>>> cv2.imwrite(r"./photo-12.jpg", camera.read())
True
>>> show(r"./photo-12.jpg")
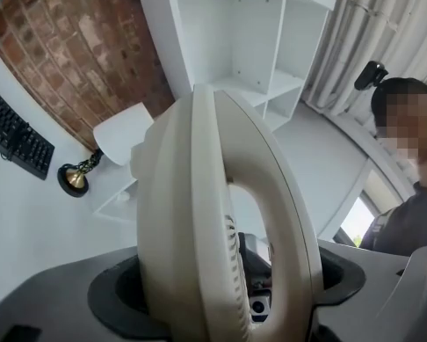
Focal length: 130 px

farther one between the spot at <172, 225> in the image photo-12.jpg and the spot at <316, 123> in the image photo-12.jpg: the spot at <316, 123> in the image photo-12.jpg
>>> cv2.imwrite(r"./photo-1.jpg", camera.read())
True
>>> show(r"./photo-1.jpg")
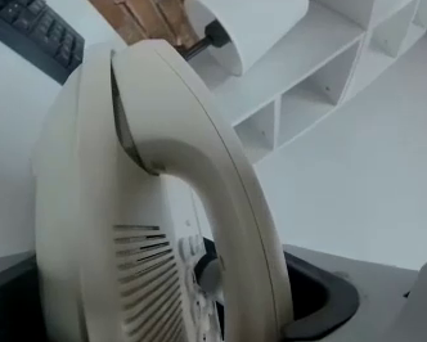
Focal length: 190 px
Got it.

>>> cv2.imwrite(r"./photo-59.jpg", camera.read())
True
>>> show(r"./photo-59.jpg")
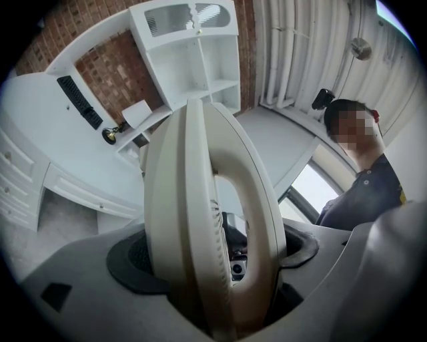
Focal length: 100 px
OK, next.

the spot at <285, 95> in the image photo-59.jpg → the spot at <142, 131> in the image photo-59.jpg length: 1.942 m
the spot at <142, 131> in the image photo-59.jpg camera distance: 0.587 m
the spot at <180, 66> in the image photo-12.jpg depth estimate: 0.289 m
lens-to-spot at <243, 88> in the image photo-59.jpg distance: 1.123 m
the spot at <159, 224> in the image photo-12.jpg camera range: 0.071 m
